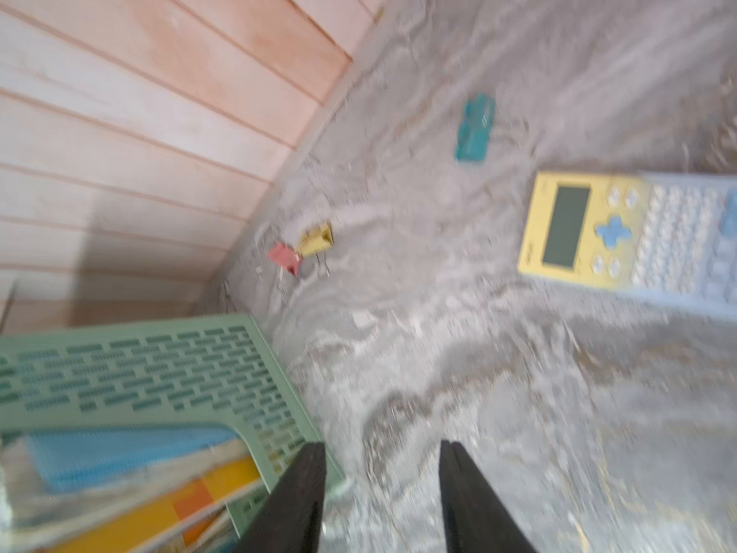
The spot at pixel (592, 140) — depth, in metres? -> 0.245 metres
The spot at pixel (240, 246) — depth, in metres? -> 0.538 metres
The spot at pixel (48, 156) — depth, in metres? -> 0.346 metres
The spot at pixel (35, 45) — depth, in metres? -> 0.282 metres
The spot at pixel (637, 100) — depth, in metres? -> 0.229 metres
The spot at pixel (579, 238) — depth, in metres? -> 0.237 metres
